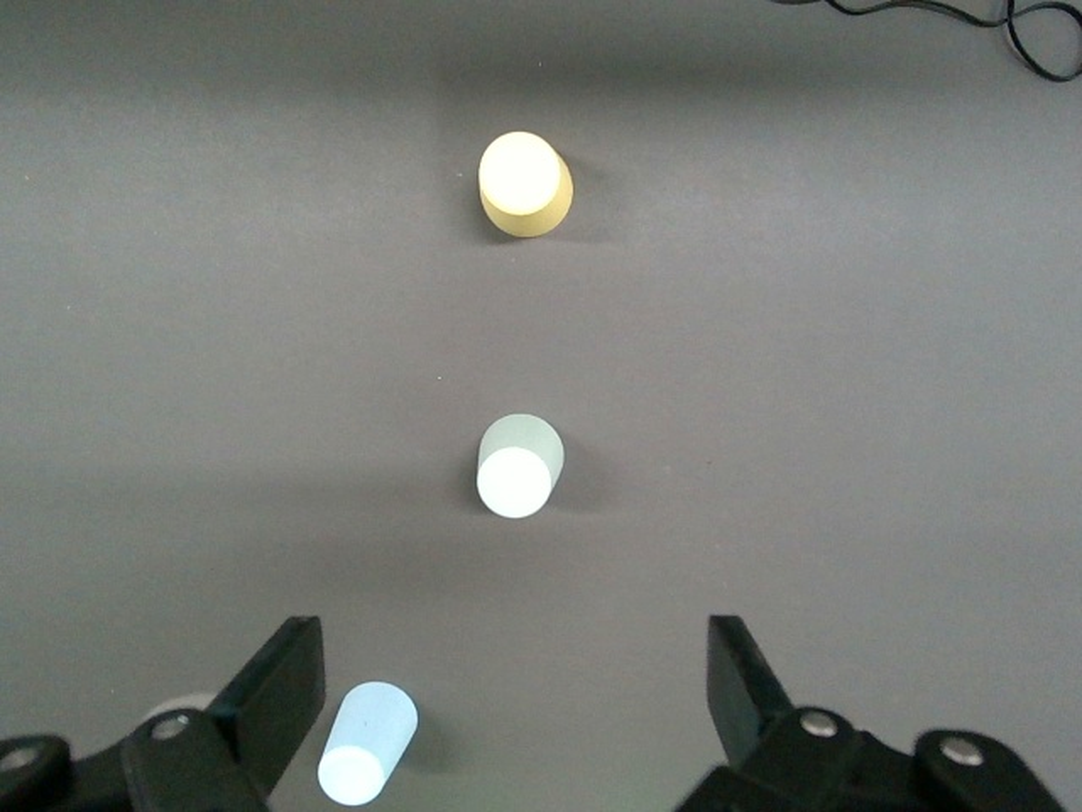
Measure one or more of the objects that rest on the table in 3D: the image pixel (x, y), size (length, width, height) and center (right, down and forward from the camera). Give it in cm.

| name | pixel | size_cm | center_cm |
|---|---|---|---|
| yellow cylinder | [526, 190] | [6.7, 6.3, 8.5] | [-1.0, -16.5, 50.0] |
| light blue cylinder | [521, 457] | [6.5, 6.5, 8.7] | [-1.3, 4.4, 53.6] |

